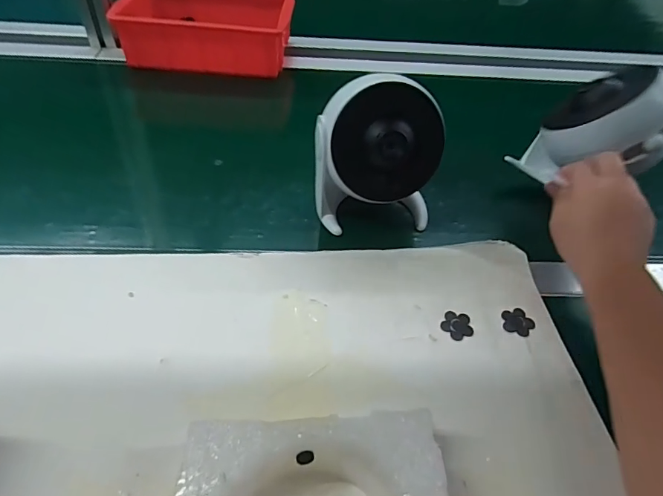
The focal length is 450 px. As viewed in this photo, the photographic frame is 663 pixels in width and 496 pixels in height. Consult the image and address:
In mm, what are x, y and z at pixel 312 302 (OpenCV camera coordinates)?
(-16, 46, 377)

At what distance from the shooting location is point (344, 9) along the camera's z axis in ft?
3.811

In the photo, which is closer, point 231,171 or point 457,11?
point 231,171

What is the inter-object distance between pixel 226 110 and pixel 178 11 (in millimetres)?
170

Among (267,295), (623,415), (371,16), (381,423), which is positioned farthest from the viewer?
(371,16)

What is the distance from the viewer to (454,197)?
0.501 metres

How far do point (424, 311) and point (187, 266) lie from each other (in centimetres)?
20.8

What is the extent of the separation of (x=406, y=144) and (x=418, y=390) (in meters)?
0.210

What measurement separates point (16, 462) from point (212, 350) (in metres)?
0.134

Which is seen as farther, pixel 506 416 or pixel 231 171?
pixel 231 171

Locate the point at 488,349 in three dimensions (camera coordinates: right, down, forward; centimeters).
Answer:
(12.5, 8.1, 35.9)

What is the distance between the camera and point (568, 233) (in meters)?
0.378

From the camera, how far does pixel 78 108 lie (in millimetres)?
742

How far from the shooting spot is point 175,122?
2.500ft

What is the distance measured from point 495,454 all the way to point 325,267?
196 mm

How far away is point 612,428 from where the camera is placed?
31.0cm

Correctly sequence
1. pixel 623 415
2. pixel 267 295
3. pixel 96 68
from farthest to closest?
pixel 96 68
pixel 267 295
pixel 623 415

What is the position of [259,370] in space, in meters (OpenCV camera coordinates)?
(-0.053, 0.090, 0.331)

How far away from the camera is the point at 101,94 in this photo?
0.736 meters

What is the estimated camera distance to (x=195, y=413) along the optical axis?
30.2 centimetres

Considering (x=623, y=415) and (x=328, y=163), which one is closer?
(x=623, y=415)

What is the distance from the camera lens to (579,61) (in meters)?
0.798

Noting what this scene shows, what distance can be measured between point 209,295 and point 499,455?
9.70 inches
